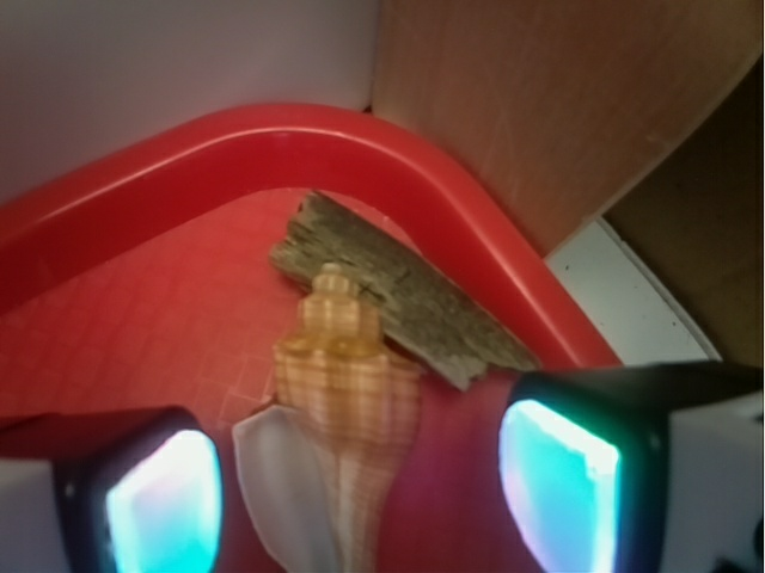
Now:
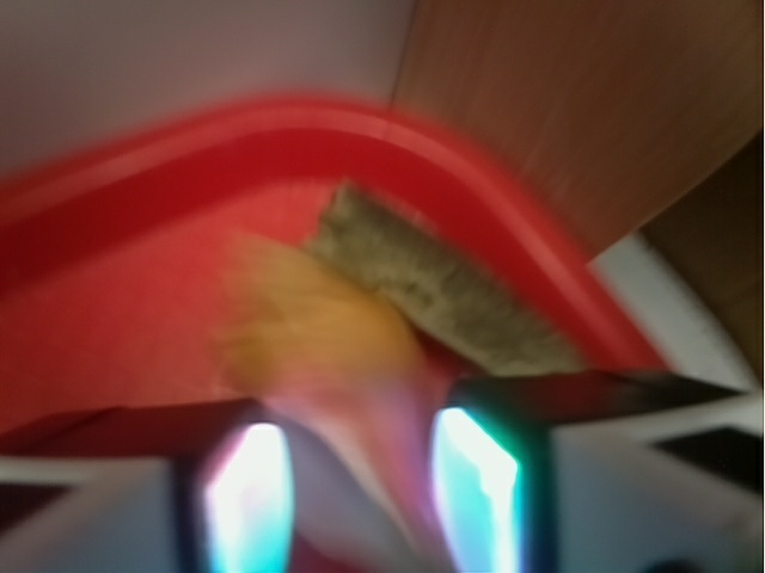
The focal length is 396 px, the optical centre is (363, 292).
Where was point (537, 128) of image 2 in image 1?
[487, 134]
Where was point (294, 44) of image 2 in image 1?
[264, 64]
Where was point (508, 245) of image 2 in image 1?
[463, 245]
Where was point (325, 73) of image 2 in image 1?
[298, 87]
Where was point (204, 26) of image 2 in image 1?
[178, 57]
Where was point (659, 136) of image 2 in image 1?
[589, 142]
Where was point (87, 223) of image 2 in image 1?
[90, 236]
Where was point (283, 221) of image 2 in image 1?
[263, 227]
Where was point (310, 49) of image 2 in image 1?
[280, 67]
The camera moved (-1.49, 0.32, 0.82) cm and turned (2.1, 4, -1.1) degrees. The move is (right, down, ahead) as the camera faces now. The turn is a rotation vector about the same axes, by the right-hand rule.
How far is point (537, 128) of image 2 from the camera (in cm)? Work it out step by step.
Match in image 1: (487, 134)
Lens distortion: small
With the camera's turn undone = (487, 134) rotated by (-2.1, -4, 1.1) degrees = (459, 155)
Disparity in x = 459 - 537 = -78 px
Pixels from centre = 459 - 363 = 96 px
Depth = (focal length · move right - pixels from centre · move ahead) / disparity = (396 · (-1.49) - 96 · 0.82) / (-78) = (-590.04 - 78.72) / (-78) = -668.76 / (-78) = 8.6 cm
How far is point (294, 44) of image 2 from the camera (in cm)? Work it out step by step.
Match in image 1: (264, 64)
Lens distortion: too large to triangulate
Depth by eye ≈ 9.1 cm
